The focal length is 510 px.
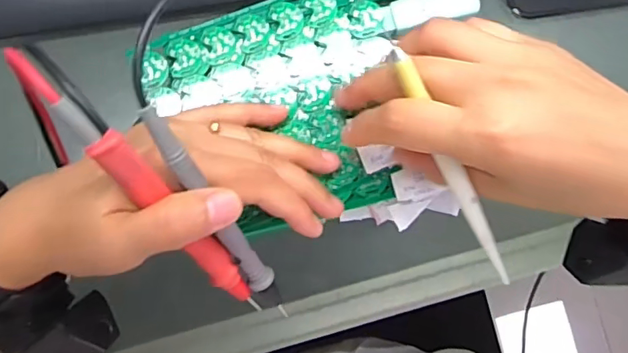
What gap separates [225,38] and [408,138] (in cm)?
13.1

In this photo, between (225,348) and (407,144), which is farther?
(225,348)

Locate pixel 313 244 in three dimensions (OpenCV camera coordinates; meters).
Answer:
(0.000, 0.050, 0.380)

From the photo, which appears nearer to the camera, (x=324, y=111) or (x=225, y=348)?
(x=324, y=111)

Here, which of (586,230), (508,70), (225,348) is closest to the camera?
(508,70)

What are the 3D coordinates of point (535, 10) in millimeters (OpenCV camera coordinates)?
(181, -136, 418)

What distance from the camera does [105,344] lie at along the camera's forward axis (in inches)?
10.99

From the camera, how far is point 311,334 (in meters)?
0.37

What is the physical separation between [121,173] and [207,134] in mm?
57

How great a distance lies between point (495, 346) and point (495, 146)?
520 millimetres

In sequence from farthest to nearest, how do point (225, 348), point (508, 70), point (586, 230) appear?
1. point (225, 348)
2. point (586, 230)
3. point (508, 70)

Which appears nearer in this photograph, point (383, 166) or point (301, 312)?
point (383, 166)

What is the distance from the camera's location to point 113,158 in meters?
0.20

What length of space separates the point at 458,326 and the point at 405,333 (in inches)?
3.04

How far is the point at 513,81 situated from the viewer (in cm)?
21.2

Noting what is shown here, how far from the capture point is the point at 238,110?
275 millimetres

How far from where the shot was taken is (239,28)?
0.29 metres

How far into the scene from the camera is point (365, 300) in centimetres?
38.3

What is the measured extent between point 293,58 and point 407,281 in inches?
7.48

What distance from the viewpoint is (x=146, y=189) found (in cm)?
20.7

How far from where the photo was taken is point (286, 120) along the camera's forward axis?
288mm

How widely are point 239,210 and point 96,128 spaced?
64 millimetres

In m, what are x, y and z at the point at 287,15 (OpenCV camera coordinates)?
(-0.015, -0.092, 0.293)
